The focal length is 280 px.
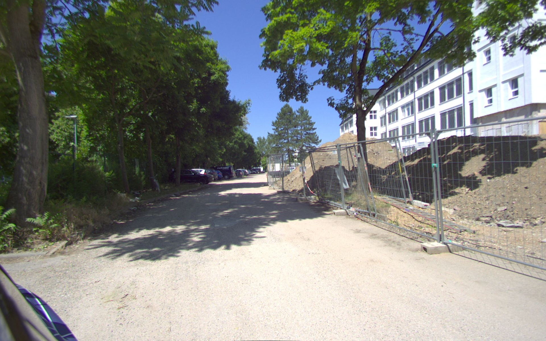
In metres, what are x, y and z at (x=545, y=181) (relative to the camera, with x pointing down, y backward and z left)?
(0.31, -7.70, -7.51)

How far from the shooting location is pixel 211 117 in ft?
67.8

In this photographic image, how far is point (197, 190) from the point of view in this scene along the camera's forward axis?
19.6m

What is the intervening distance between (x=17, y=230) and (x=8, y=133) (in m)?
16.5

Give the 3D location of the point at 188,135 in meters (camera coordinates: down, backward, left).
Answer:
(-2.08, -17.66, 4.99)

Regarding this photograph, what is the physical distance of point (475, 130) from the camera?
116 ft

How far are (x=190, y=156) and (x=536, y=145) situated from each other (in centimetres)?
2985

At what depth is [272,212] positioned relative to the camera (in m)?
8.97

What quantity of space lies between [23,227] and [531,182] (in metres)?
12.2

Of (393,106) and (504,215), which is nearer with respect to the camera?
(504,215)

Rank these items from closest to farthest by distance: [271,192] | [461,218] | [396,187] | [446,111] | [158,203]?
[461,218]
[396,187]
[158,203]
[271,192]
[446,111]

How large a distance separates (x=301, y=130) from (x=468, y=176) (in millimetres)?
60707

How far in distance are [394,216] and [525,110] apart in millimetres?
26684

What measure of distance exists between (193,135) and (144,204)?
27.9 feet

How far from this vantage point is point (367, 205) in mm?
8442

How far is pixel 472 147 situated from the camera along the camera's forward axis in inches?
404

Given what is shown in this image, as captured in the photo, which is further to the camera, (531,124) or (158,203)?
(531,124)

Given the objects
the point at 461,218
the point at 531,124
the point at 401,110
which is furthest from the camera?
the point at 401,110

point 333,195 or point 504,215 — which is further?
point 333,195

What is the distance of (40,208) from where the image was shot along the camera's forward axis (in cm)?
581

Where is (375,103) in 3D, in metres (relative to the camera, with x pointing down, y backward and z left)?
(-2.15, -9.52, -3.58)

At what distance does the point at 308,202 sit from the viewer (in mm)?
11119

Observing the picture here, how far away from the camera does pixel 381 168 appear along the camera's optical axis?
1389 cm
